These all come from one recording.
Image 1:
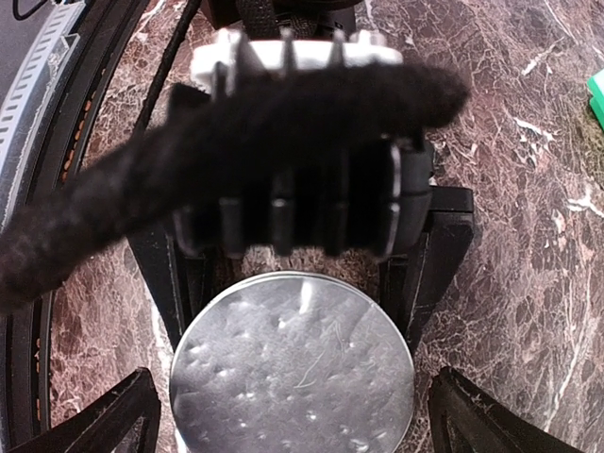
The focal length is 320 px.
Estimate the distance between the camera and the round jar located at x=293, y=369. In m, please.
0.095 metres
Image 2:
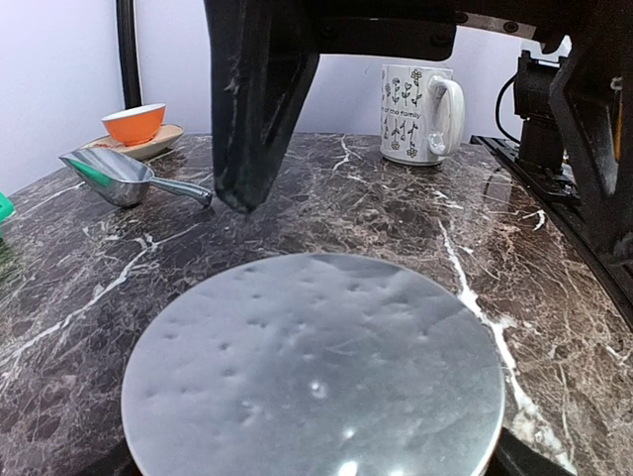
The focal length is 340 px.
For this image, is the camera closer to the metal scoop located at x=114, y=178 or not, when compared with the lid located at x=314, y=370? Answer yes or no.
no
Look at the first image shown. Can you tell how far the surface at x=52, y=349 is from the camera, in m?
0.158 metres
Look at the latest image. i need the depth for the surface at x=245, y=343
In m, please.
0.069 metres
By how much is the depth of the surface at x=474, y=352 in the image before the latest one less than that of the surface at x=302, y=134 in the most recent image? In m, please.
0.375 metres
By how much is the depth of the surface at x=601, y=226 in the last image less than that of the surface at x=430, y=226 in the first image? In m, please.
0.044 metres
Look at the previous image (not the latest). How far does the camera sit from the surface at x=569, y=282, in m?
0.162 metres
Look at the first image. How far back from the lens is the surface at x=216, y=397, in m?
0.092 metres
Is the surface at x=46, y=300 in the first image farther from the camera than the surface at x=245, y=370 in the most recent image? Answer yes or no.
yes
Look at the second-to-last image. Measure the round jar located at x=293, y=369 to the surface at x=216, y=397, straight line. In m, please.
0.027 metres
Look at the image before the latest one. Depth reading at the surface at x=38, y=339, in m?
0.160 metres
